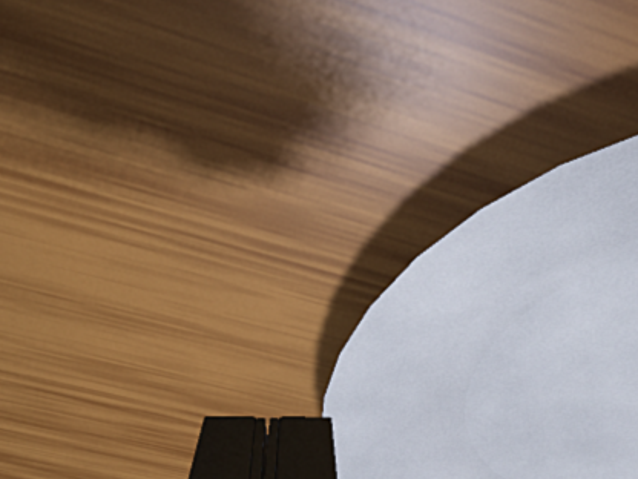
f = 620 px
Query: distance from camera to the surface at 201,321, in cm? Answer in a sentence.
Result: From the lens, the surface at 201,321 is about 19.7 cm away.
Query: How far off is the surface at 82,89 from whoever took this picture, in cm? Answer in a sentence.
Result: In this image, the depth of the surface at 82,89 is roughly 15.2 cm.
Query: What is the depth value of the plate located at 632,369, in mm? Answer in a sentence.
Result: The camera is separated from the plate located at 632,369 by 199 mm.
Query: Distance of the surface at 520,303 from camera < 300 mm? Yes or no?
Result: Yes
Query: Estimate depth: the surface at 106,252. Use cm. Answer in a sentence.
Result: The range from the camera to the surface at 106,252 is 18.1 cm.
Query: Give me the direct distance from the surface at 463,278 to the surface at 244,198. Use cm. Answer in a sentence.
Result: The distance from the surface at 463,278 to the surface at 244,198 is 6.3 cm.
